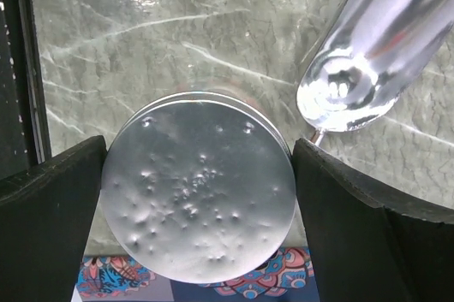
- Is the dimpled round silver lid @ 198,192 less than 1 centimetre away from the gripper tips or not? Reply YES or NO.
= NO
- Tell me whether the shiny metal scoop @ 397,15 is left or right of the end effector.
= right
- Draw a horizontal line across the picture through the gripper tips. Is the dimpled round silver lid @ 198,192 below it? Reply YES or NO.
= YES
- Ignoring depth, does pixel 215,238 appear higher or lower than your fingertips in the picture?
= lower
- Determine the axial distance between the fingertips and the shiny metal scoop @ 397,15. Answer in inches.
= 2.2
